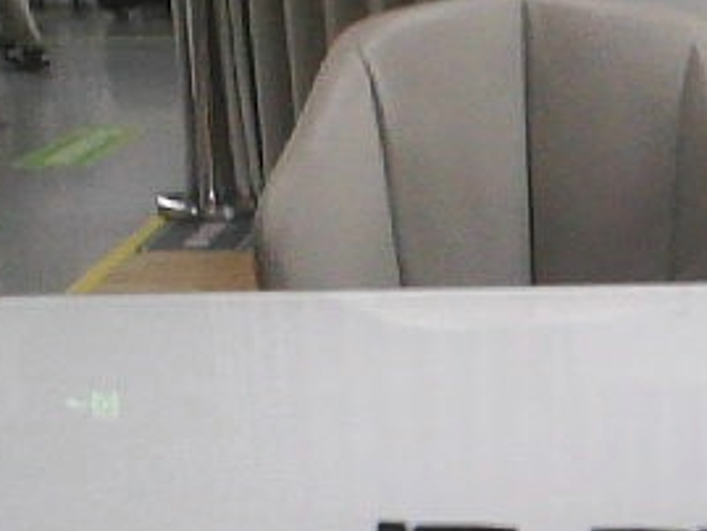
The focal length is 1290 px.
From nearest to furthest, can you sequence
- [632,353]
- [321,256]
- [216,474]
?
[216,474] < [632,353] < [321,256]

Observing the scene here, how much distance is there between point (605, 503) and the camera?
0.571 metres

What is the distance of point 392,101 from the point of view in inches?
44.41

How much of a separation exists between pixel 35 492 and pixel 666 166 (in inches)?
26.21

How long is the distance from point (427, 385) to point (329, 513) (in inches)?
6.17

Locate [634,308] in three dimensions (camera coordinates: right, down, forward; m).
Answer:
(0.183, 0.028, 0.826)

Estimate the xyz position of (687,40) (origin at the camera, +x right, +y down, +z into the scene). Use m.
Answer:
(0.294, -0.200, 1.120)

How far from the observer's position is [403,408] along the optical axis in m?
0.696

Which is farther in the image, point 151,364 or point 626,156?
point 626,156

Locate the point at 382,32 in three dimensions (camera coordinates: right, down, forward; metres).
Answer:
(0.026, -0.204, 1.149)

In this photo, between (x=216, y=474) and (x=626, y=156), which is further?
(x=626, y=156)

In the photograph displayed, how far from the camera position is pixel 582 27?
114.7cm

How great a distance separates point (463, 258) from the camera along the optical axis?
114.5 centimetres

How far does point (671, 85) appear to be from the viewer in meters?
1.110

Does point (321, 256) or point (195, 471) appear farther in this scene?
point (321, 256)

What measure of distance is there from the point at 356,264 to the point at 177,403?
0.384m

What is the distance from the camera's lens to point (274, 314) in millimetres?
865

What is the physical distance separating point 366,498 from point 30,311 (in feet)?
1.238

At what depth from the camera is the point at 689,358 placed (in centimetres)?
73.8

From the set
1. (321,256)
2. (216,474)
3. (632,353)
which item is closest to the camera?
(216,474)

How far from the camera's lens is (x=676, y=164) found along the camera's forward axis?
110.6 cm

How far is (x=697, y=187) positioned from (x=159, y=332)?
19.63 inches

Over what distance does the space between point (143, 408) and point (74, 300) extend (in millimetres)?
215
